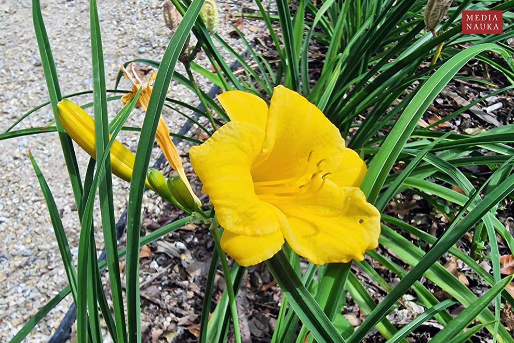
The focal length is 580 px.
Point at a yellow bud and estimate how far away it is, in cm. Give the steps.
Position in the image: (87, 138)
Endpoints: (57, 105), (150, 187)
Span in the image = √((150 − 57)² + (187 − 105)²) = 124 px
Real span ≈ 4.7 cm
Depth = focal length × real span ÷ span in the image = 580 × 4.7 ÷ 124 = 22.0 cm
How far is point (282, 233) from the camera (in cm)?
22.3
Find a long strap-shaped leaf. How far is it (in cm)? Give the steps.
Position in the image: (414, 117)
Endpoints: (362, 190), (476, 45)
Span in the image = √((476 − 362)² + (190 − 45)²) = 184 px
Real span ≈ 7.9 cm
Depth = focal length × real span ÷ span in the image = 580 × 7.9 ÷ 184 = 24.9 cm
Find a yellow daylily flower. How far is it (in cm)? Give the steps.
Position in the image: (284, 181)
Endpoints: (219, 100), (362, 258)
Span in the image = √((362 − 219)² + (258 − 100)²) = 213 px
Real span ≈ 8.5 cm
Depth = focal length × real span ÷ span in the image = 580 × 8.5 ÷ 213 = 23.1 cm
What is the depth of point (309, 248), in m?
0.223
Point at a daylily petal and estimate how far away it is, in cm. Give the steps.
Position in the image: (234, 179)
Endpoints: (219, 128), (252, 235)
Span in the image = √((252 − 219)² + (235 − 128)²) = 112 px
Real span ≈ 4.2 cm
Depth = focal length × real span ÷ span in the image = 580 × 4.2 ÷ 112 = 21.8 cm
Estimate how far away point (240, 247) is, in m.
0.216
